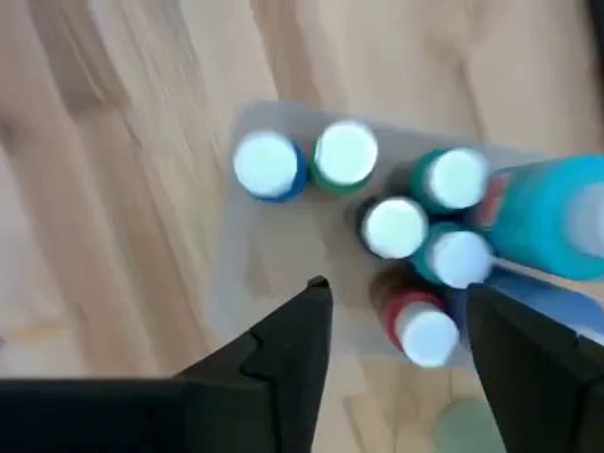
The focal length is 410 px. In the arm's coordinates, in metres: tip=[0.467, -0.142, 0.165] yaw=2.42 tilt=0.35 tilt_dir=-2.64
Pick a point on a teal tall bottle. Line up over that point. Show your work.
Teal tall bottle: pixel (573, 219)
Where the gripper would land: (348, 247)
Gap right in the image ≈ 0.064 m
Gap up in the image ≈ 0.020 m
Image right, in the arm's axes = (cos(yaw), sin(yaw)) = (cos(2.42), sin(2.42)) = (-0.751, 0.661)
Image up, in the arm's axes = (-sin(yaw), cos(yaw)) = (-0.661, -0.751)
Move = gap right · image right + gap up · image up = 0.064 · (-0.751, 0.661) + 0.020 · (-0.661, -0.751) = (-0.061, 0.027) m
New position = tip + move = (0.467, -0.142) + (-0.061, 0.027) = (0.406, -0.115) m
Distance to move = √((-0.061)² + 0.027²) = 0.067 m
Lined up to begin with (within 0.02 m)? 0.067 ≥ 0.02, so no
